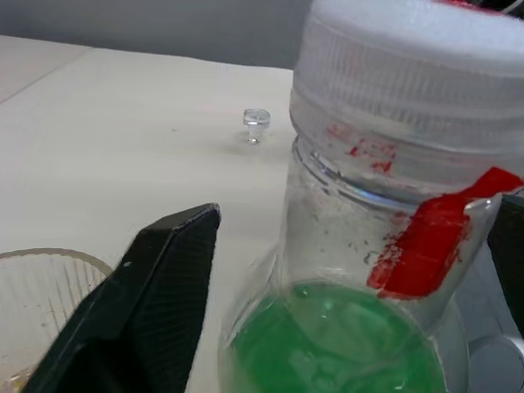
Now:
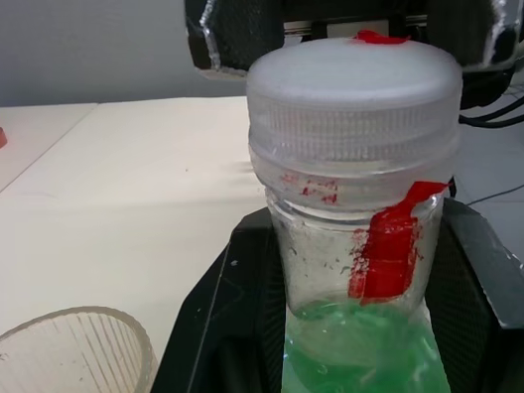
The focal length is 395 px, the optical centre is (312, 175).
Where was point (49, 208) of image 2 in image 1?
[26, 145]
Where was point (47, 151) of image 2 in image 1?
[31, 86]
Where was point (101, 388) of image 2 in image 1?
hidden
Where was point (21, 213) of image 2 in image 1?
out of view
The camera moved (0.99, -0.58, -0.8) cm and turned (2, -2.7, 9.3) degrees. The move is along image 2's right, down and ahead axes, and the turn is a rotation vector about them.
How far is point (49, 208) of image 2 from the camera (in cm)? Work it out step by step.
Same point in image 1: (26, 145)
Lens distortion: small
Without the rotation = (26, 145) rotated by (-2, 2.7, -9.3) degrees = (53, 203)
Parallax in y = 203 − 208 = -5 px, too small to triangulate
Depth ≈ 37.4 cm
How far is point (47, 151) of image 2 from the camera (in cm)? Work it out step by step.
Same point in image 1: (31, 86)
Lens distortion: small
Without the rotation = (31, 86) rotated by (-2, 2.7, -9.3) degrees = (50, 146)
Parallax in y = 146 − 151 = -5 px, too small to triangulate
Depth ≈ 48.3 cm
